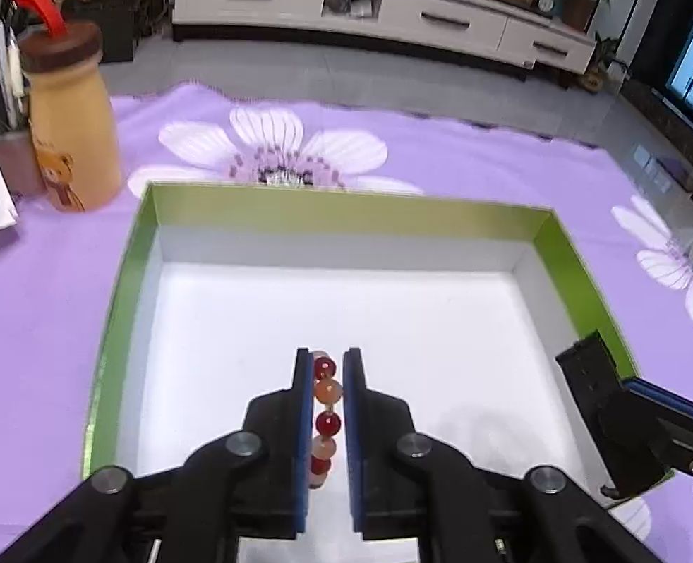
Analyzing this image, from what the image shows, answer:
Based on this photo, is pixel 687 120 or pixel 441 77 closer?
pixel 441 77

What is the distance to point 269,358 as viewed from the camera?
256 millimetres

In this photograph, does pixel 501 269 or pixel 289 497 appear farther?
pixel 501 269

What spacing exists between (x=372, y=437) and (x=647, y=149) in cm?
248.9

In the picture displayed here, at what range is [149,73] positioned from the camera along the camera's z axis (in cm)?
131.6

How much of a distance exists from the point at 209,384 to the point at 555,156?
49.7 cm

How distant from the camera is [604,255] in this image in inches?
15.55

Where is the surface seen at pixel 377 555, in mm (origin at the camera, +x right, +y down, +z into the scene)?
(17, 143, 193)

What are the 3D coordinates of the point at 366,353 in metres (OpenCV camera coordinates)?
(0.013, 0.046, 0.272)

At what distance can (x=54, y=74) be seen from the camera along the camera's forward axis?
211mm

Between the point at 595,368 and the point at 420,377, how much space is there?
138 mm

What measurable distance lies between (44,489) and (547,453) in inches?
11.83

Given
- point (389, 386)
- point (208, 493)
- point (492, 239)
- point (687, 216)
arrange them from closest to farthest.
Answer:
1. point (208, 493)
2. point (389, 386)
3. point (492, 239)
4. point (687, 216)

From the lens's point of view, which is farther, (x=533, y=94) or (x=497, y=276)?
(x=533, y=94)

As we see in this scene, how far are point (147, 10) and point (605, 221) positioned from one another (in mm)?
1868

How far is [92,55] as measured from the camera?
0.225 metres

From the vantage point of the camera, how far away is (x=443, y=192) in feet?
1.318

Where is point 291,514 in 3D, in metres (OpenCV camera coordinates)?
(-0.009, 0.042, 0.069)

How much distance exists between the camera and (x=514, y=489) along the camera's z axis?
0.242 feet

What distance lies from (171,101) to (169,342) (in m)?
0.282

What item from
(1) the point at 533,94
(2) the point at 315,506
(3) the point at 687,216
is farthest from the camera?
(1) the point at 533,94

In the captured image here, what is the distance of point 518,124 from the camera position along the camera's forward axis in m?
1.595

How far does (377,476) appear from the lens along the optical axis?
0.247 feet
